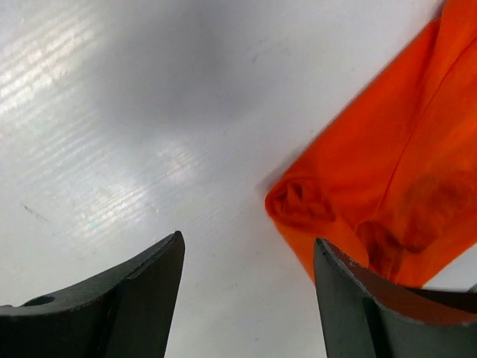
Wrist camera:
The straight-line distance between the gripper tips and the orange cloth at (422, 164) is 19.9 centimeters.
